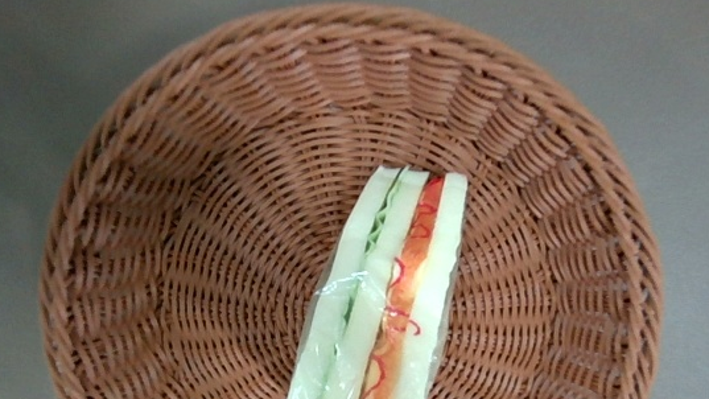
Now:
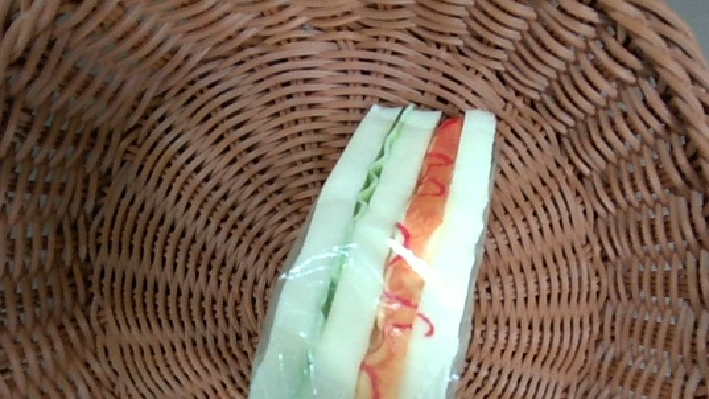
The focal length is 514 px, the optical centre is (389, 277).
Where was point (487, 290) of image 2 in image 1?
[463, 303]
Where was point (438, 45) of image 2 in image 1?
[429, 121]
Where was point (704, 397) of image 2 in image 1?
[619, 386]
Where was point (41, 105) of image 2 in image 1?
[141, 164]
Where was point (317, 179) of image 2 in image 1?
[336, 218]
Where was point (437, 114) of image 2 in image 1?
[426, 174]
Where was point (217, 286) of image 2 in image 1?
[258, 296]
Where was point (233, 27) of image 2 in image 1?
[277, 107]
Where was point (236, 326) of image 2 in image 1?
[271, 328]
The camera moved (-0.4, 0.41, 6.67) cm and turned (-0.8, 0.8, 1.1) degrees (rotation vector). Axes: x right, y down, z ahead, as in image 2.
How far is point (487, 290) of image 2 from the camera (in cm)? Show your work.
Same point in image 1: (463, 303)
Lens distortion: small
Corrected for the turn = (463, 303) rotated by (0.8, -0.8, -1.1) degrees = (456, 294)
Shift in x = 456 - 487 = -31 px
Pixels from centre = 456 - 389 = 67 px
Depth = (focal length * move right - pixels from centre * move ahead) / shift = (514 * (-0.4) - 67 * 6.67) / (-31) = (-205.6 - 446.89) / (-31) = -652.49 / (-31) = 21.0 cm
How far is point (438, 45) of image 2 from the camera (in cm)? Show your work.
Same point in image 1: (429, 121)
Lens distortion: small
Corrected for the turn = (429, 121) rotated by (0.8, -0.8, -1.1) degrees = (419, 113)
Shift in y = 113 - 45 = 68 px
Pixels from centre = 113 - 277 = -164 px
Depth = (focal length * move down - pixels from centre * move ahead) / shift = (514 * 0.41 - (-164) * 6.67) / 68 = (210.74 - (-1093.88)) / 68 = 1304.62 / 68 = 19.2 cm
